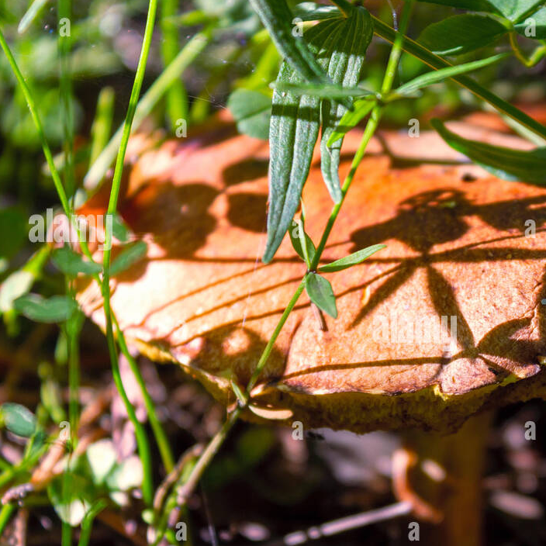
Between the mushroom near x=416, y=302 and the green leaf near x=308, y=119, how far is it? 2.8 cm
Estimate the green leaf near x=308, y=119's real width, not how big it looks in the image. 1.0 cm
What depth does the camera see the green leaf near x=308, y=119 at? 12.7 cm
